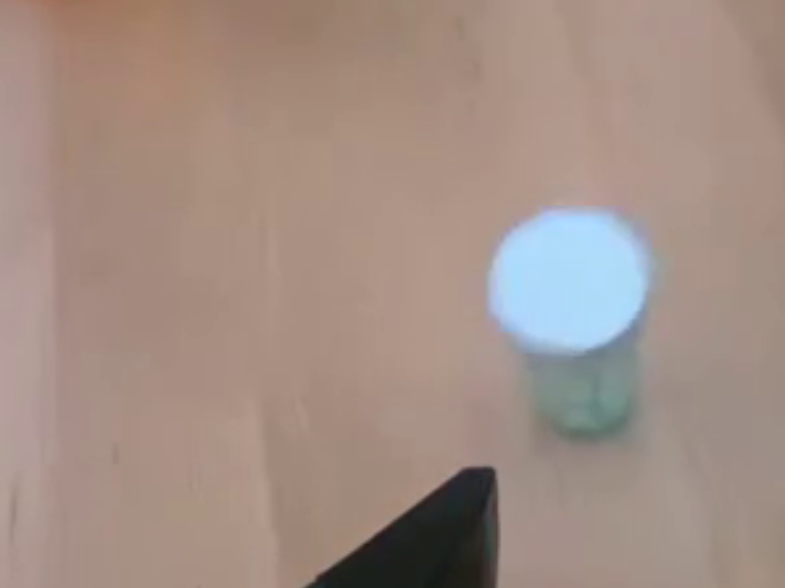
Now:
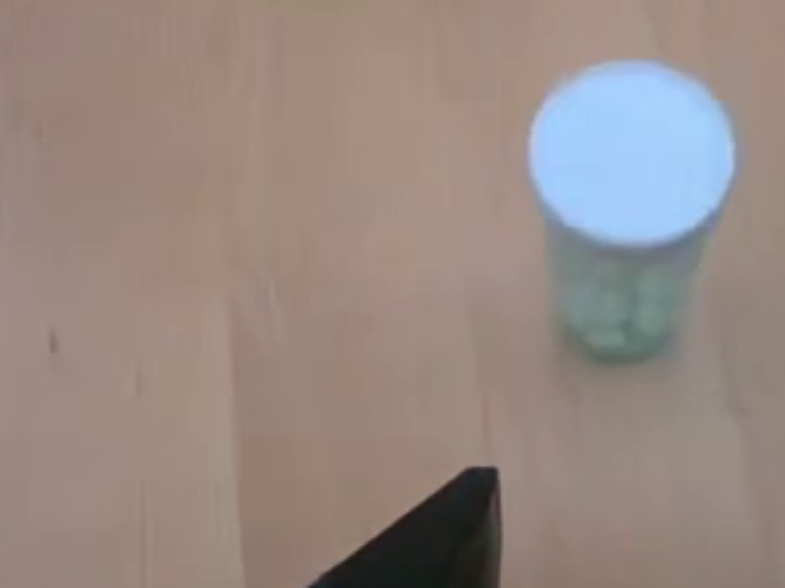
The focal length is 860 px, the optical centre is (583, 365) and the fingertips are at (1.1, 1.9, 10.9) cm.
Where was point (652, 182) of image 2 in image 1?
[589, 301]
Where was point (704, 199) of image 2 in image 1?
[628, 311]
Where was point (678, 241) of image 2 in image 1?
[612, 344]
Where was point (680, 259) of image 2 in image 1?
[617, 357]
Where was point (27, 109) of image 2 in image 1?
[77, 261]
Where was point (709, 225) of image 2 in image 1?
[636, 329]
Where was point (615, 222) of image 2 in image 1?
[563, 333]
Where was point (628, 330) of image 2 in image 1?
[594, 412]
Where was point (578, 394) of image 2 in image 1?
[558, 468]
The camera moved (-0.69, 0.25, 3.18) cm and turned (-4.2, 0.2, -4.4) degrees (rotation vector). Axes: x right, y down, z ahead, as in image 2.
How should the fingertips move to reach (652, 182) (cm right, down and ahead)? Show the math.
Same point in image 1: (589, 301)
Lens distortion: small
Without the rotation = (589, 301) rotated by (4.2, -0.2, 4.4) degrees = (593, 238)
Parallax in x = 593 - 652 = -59 px
Pixels from centre = 593 - 583 = 10 px
Depth = (focal length * move right - pixels from centre * move ahead) / parallax = (860 * (-0.69) - 10 * 3.18) / (-59) = (-593.4 - 31.8) / (-59) = -625.2 / (-59) = 10.6 cm
Right of the camera = (x - centre x) * depth / focal length = (652 - 583) * 10.6 / 860 = 0.9 cm
Down from the camera = (y - centre y) * depth / focal length = (182 - 365) * 10.6 / 860 = -2.3 cm
From the fingertips = (right, down, depth) - fingertips = (0.9, -2.3, 10.6) - (1.1, 1.9, 10.9) = (-0.2, -4.2, -0.3) cm
Between the fingers? no
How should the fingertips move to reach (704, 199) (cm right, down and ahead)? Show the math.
Same point in image 1: (628, 311)
Lens distortion: small
Without the rotation = (628, 311) rotated by (4.2, -0.2, 4.4) degrees = (632, 251)
Parallax in x = 632 - 704 = -72 px
Pixels from centre = 632 - 583 = 49 px
Depth = (focal length * move right - pixels from centre * move ahead) / parallax = (860 * (-0.69) - 49 * 3.18) / (-72) = (-593.4 - 155.82) / (-72) = -749.22 / (-72) = 10.4 cm
Right of the camera = (x - centre x) * depth / focal length = (704 - 583) * 10.4 / 860 = 1.5 cm
Down from the camera = (y - centre y) * depth / focal length = (199 - 365) * 10.4 / 860 = -2.0 cm
From the fingertips = (right, down, depth) - fingertips = (1.5, -2.0, 10.4) - (1.1, 1.9, 10.9) = (0.4, -3.9, -0.5) cm
Between the fingers? no
